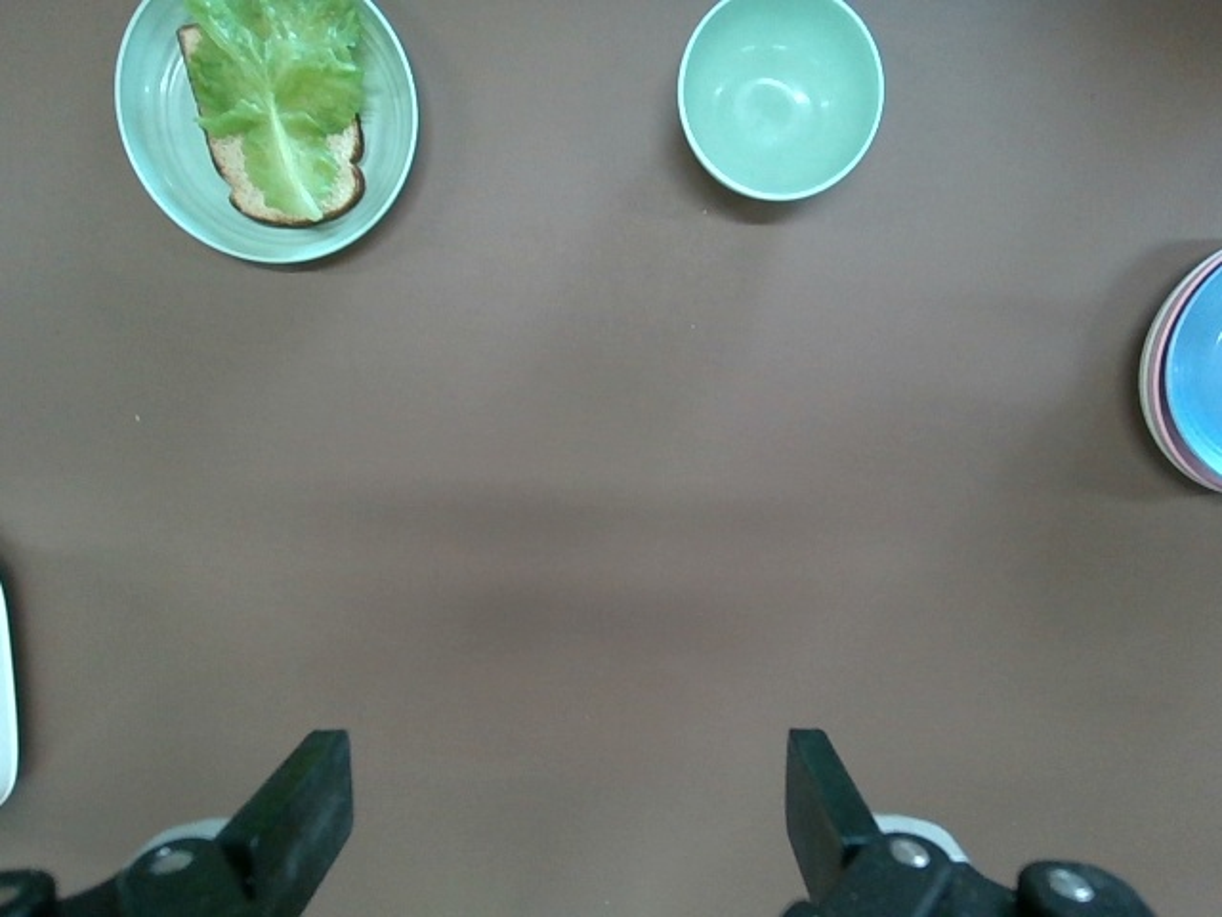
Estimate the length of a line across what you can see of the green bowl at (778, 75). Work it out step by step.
Real size ≈ 13.4 cm
Edges: (678, 100), (883, 100)
Size in pixels = 883 - 678 = 205 px
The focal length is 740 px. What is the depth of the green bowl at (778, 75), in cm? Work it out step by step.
Distance from the camera = focal length * real size / size in pixels = 740 * 13.4 / 205 = 48.4 cm
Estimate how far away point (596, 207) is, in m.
0.533
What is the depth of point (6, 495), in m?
0.553
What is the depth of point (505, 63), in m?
0.517
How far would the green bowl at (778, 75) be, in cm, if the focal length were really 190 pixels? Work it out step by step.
Distance from the camera = focal length * real size / size in pixels = 190 * 13.4 / 205 = 12.4 cm
